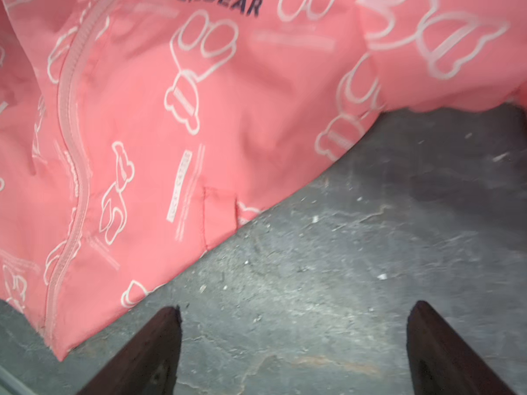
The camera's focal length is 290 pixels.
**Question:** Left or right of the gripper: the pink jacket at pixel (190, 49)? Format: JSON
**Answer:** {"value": "left"}

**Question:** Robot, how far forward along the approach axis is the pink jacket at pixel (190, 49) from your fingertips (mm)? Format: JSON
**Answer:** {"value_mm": 121}

